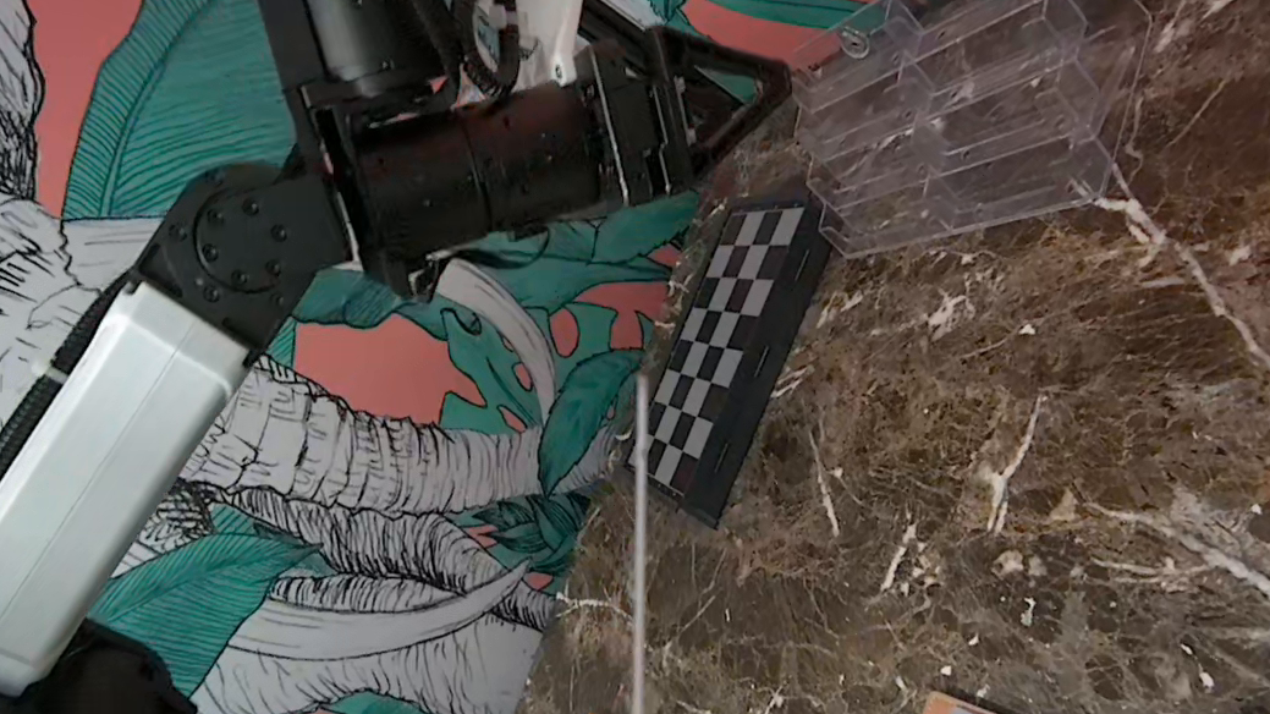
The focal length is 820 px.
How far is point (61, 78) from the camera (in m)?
0.67
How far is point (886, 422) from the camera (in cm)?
51.4
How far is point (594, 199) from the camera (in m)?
0.39
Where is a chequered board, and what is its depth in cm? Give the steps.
Position in the image: (753, 292)
Edge pixels: (669, 490), (791, 201)
Size in the image = sqrt((791 - 669)^2 + (490 - 201)^2) = 314 px
Actual size: about 23.0 cm
Depth = focal length * actual size / size in the image = 820 * 23.0 / 314 = 60.1 cm
